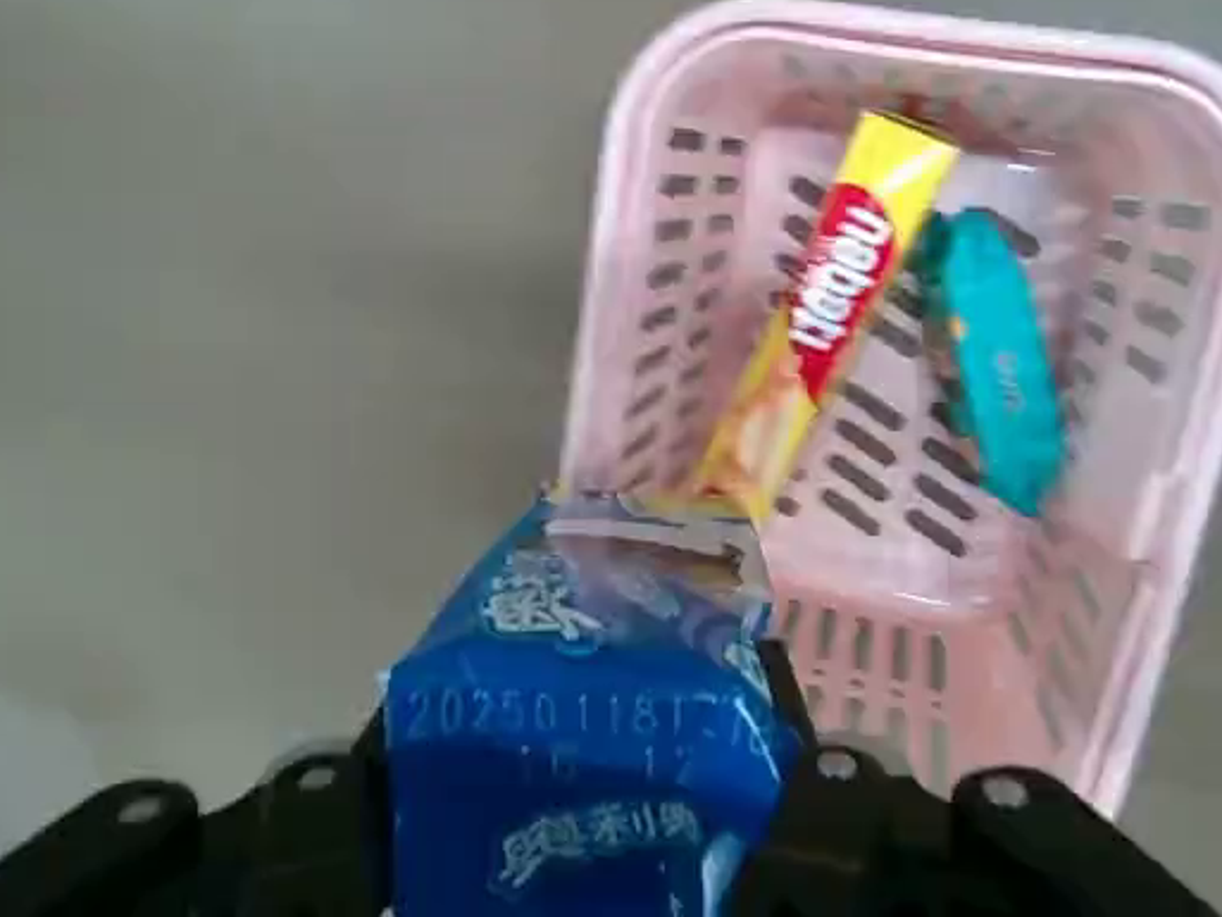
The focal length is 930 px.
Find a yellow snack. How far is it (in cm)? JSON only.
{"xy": [820, 339], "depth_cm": 34.7}
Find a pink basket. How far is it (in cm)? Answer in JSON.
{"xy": [682, 182], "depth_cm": 33.3}
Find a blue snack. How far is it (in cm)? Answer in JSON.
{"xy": [589, 715], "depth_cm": 11.8}
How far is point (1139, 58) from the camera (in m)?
0.253
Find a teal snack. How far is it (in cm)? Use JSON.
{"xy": [994, 356], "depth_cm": 38.1}
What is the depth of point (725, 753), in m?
0.116
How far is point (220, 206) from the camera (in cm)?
51.7
